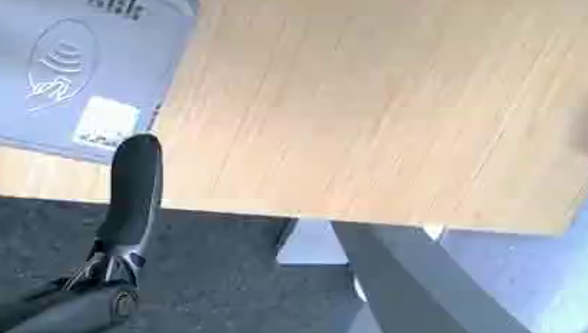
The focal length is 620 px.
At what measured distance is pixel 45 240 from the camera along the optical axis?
1.32 meters

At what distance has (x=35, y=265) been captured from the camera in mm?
1331

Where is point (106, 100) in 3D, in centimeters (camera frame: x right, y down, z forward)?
(-8.2, -2.9, 26.0)

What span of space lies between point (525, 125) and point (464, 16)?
146 mm

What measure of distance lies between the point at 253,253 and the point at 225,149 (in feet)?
4.55

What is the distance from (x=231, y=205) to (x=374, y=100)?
0.11m

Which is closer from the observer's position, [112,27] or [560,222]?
[112,27]

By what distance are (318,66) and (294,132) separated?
0.04 meters

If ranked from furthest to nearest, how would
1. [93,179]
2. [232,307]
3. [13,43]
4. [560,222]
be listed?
[232,307]
[560,222]
[93,179]
[13,43]

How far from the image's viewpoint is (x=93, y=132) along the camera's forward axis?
10.38 inches

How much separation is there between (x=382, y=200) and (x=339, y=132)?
0.09 metres

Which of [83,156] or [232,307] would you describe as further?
[232,307]

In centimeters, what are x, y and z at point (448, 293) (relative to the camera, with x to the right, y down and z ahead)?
(34.1, 29.0, 149.1)

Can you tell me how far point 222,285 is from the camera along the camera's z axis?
5.596 feet

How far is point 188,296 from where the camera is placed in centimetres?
164.3

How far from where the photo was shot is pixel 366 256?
5.264ft

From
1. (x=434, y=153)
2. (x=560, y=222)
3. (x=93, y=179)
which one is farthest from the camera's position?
(x=560, y=222)

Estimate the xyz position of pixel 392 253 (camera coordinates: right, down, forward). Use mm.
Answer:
(228, 210, 1554)

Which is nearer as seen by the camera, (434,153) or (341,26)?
(341,26)

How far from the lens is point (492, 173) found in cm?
52.8

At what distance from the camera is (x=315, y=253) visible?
1.81 metres

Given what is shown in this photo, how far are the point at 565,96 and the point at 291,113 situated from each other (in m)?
0.27

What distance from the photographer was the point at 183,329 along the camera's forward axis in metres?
1.71
